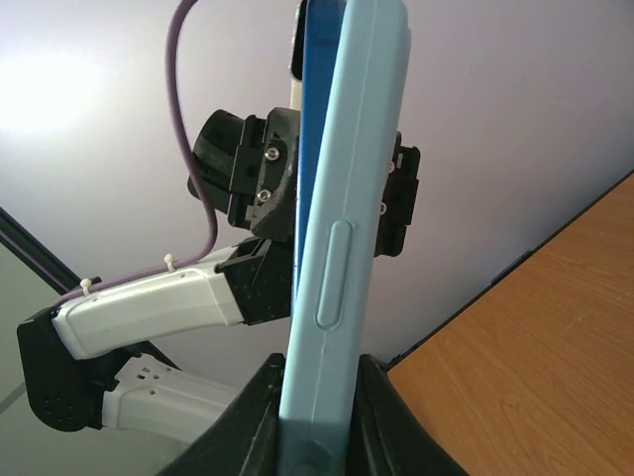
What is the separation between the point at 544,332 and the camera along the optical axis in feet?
1.55

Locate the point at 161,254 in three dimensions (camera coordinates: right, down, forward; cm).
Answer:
(-26.5, 3.1, 66.3)

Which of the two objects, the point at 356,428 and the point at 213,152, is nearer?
the point at 356,428

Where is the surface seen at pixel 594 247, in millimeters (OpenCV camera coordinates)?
(379, 15, 522)

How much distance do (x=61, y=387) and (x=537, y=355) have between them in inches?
20.12

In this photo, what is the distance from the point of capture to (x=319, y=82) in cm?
8.6

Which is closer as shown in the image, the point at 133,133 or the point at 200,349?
the point at 133,133

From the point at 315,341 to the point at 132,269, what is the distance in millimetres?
681

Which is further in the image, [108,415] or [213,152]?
[108,415]

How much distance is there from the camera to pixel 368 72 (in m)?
0.07

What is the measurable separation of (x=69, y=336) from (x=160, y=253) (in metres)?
0.32

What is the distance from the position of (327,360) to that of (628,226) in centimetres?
60.3

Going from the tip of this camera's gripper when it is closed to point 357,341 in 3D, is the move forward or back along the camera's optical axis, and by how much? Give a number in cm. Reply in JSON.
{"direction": "back", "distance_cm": 2.8}

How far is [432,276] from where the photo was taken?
688 mm

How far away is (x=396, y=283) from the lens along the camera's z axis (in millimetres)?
689

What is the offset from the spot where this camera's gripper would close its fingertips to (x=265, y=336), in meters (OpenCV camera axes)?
(-0.093, 0.149, 0.607)

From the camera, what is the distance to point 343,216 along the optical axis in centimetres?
6.7

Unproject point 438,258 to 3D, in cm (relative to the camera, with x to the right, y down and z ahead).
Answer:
(21.4, 3.9, 68.1)

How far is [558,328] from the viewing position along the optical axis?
0.46 meters

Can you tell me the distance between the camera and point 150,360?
16.21 inches

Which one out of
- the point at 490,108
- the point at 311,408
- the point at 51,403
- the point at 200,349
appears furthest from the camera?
the point at 200,349

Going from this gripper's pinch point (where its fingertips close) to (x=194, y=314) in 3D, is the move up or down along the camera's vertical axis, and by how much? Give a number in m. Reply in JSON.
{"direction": "down", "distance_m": 0.034}

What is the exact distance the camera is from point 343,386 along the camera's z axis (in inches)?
2.63

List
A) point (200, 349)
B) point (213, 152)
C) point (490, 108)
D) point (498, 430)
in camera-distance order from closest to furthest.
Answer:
point (213, 152), point (498, 430), point (490, 108), point (200, 349)

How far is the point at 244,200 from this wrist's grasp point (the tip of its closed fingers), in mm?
141

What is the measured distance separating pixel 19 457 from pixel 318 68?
3.579 feet
